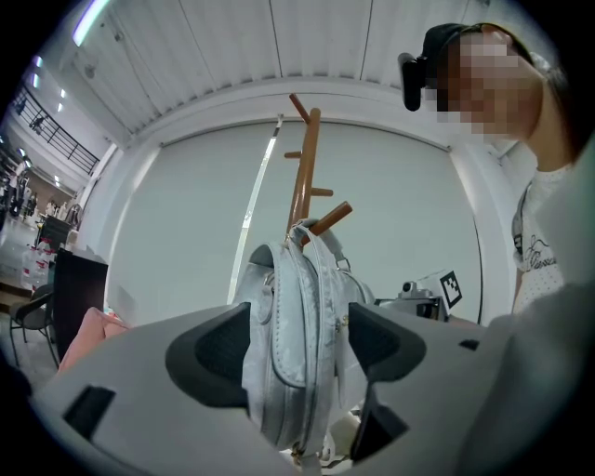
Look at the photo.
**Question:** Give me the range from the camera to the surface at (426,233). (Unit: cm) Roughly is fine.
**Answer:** In this image, the depth of the surface at (426,233) is roughly 67 cm.

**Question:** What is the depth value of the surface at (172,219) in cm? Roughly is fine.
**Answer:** The depth of the surface at (172,219) is 82 cm.

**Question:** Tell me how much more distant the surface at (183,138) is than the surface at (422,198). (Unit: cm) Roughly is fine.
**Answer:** The distance from the camera to the surface at (183,138) exceeds that to the surface at (422,198) by 42 cm.

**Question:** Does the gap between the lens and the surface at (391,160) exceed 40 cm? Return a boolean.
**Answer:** True

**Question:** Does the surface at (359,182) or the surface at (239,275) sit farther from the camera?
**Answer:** Of the surface at (359,182) and the surface at (239,275), the camera is farther from the surface at (359,182).

